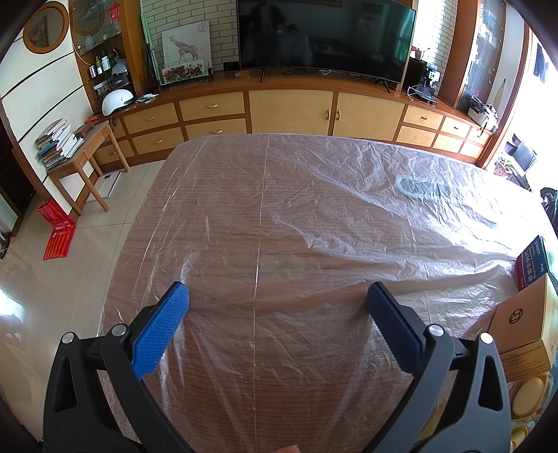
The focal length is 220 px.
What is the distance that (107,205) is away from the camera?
1.136m

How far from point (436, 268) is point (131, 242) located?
20.7 centimetres

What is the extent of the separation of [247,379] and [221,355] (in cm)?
1.7

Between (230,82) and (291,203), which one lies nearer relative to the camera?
(291,203)

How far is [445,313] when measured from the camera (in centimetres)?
9.3

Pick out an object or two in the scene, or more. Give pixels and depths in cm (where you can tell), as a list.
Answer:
- long wooden cabinet (289, 108): 123.0 cm
- dark blue box (532, 258)
- wooden table (244, 348): 8.9 cm
- yellow lid (530, 397)
- television (324, 35)
- crinkled clear plastic sheet (314, 209)

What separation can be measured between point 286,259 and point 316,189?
0.059 meters

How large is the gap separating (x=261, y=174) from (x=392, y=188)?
0.344ft

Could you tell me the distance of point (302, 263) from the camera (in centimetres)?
11.6

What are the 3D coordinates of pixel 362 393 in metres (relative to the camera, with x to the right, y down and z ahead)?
(0.041, 0.080, 0.074)

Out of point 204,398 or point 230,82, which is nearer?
point 204,398

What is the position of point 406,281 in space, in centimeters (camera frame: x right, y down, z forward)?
(7.7, 3.1, 10.8)

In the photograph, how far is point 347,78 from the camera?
4.059 feet

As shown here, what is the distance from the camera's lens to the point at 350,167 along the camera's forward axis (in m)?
0.165

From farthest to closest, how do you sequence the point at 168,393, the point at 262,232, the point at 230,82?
1. the point at 230,82
2. the point at 262,232
3. the point at 168,393

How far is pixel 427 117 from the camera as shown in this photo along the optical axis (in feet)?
4.035

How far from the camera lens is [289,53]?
1.058 metres

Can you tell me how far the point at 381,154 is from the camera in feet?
0.589
